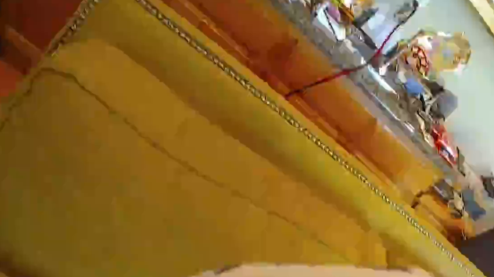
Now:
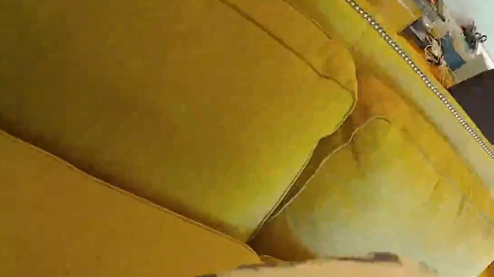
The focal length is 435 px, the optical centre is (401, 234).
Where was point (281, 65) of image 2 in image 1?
[324, 262]
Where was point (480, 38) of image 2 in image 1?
out of view
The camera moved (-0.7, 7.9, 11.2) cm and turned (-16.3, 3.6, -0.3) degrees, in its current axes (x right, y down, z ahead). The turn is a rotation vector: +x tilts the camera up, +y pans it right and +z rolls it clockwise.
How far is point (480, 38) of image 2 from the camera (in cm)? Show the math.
Match in image 1: out of view, so can't triangulate
Depth ≈ 237.8 cm
